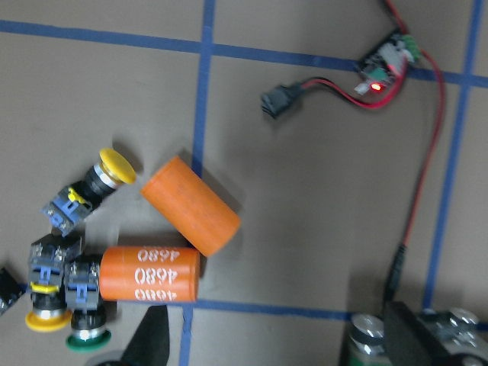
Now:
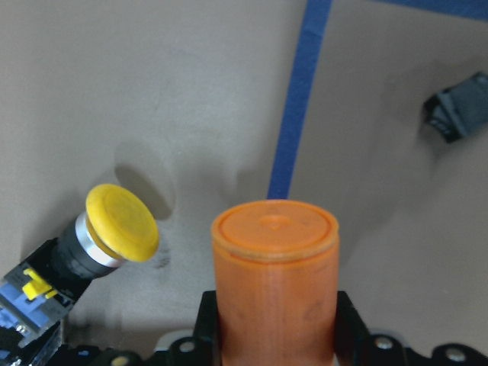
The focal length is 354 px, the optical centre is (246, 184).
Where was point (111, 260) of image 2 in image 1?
[112, 183]
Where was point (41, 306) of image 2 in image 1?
[76, 210]
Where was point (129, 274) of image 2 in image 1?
[120, 205]
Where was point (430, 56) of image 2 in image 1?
[262, 78]
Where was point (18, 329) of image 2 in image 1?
[62, 225]
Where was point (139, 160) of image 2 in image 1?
[124, 139]
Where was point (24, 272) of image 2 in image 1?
[68, 189]
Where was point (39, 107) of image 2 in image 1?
[72, 114]
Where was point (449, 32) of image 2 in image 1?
[269, 67]
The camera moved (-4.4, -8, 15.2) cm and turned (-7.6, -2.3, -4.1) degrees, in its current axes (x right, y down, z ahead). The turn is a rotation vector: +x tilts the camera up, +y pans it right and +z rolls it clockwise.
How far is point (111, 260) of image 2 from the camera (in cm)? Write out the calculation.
In image 1: (112, 183)
Lens distortion: small
With the camera's turn undone = (112, 183) rotated by (7.6, 2.3, 4.1) degrees = (129, 127)
Disparity in y = 127 − 260 = -133 px
Pixels from centre = 127 − 184 = -57 px
Depth = (focal length × move down − pixels from centre × move ahead) / disparity = (354 × (-8) − (-57) × 15.2) / (-133) = (-2832 − (-866.4)) / (-133) = -1965.6 / (-133) = 14.8 cm
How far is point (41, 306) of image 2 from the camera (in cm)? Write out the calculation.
In image 1: (76, 210)
Lens distortion: small
With the camera's turn undone = (76, 210) rotated by (7.6, 2.3, 4.1) degrees = (93, 151)
Disparity in y = 151 − 306 = -155 px
Pixels from centre = 151 − 184 = -33 px
Depth = (focal length × move down − pixels from centre × move ahead) / disparity = (354 × (-8) − (-33) × 15.2) / (-155) = (-2832 − (-501.6)) / (-155) = -2330.4 / (-155) = 15.0 cm
